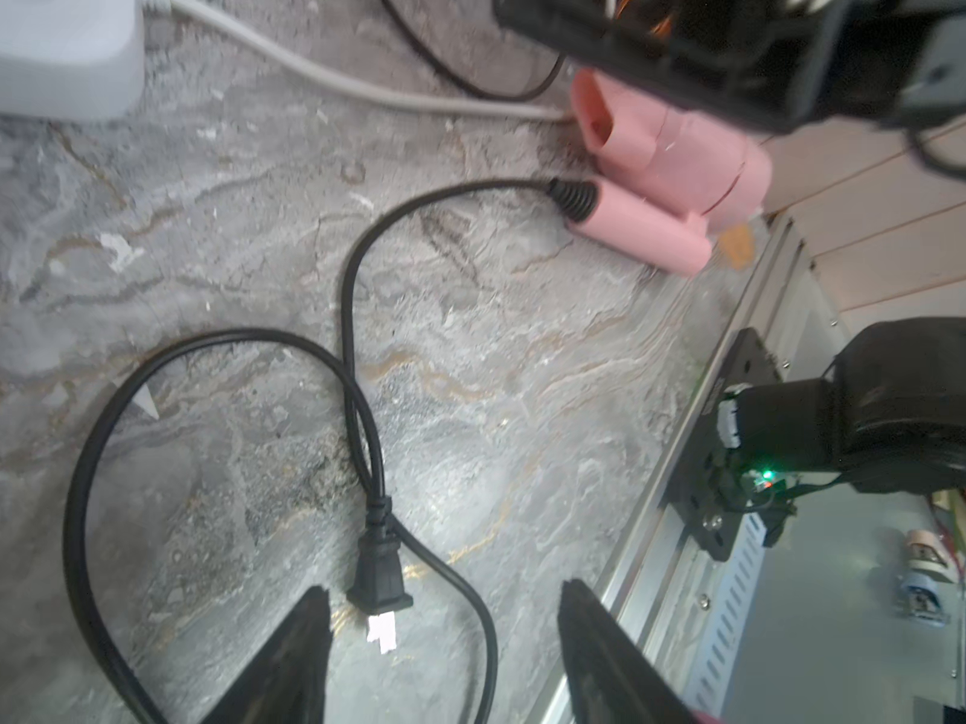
Coming at the plug @ column 378, row 594 from the same side as the white power strip @ column 47, row 58: is that the right or left in the camera image?
A: left
B: right
=> A
In 'from the camera, the plug @ column 378, row 594 is on the ___ of the white power strip @ column 47, row 58', which option is correct, right or left?
A: right
B: left
=> A
